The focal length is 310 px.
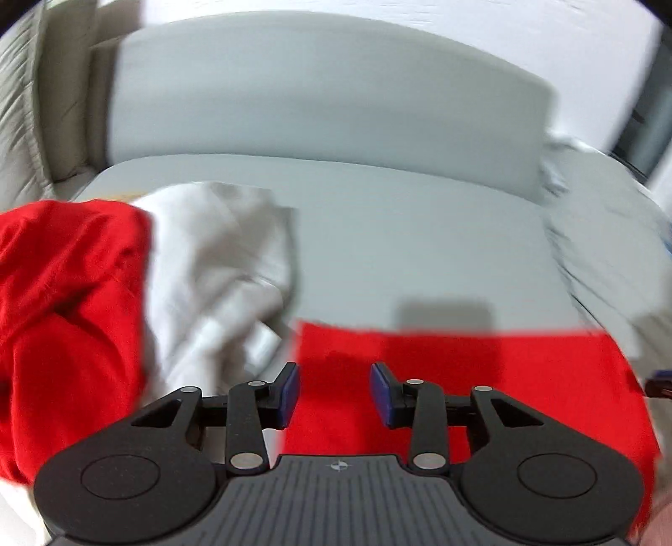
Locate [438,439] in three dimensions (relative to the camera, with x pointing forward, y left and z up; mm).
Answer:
(68, -25, -36)

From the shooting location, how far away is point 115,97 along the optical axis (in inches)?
16.68

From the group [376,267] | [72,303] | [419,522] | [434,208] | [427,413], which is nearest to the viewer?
[419,522]

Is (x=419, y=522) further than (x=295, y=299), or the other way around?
(x=295, y=299)

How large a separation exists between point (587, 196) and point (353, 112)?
1.514ft

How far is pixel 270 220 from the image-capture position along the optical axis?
31.1 centimetres

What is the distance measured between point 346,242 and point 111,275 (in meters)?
0.251

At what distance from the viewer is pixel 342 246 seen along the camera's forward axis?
350 millimetres

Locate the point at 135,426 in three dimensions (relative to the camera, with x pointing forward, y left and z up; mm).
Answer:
(64, 53, -35)

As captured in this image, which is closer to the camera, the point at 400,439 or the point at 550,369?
the point at 400,439

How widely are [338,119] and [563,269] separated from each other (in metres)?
0.453

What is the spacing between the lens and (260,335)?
24.6cm

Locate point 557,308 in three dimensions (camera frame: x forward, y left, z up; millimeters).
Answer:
(338, -292, -21)

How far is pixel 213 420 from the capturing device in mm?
88

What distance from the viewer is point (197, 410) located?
3.22 inches

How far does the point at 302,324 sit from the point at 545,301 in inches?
12.25

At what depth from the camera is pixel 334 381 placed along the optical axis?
237mm

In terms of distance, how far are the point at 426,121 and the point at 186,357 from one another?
0.513m

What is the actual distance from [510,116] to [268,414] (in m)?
0.621

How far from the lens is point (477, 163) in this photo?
1.653ft

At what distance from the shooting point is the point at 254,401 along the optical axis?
88 mm

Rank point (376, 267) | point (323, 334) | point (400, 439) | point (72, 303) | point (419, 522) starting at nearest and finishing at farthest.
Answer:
point (419, 522) < point (72, 303) < point (400, 439) < point (323, 334) < point (376, 267)

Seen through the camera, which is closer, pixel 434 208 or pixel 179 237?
pixel 179 237
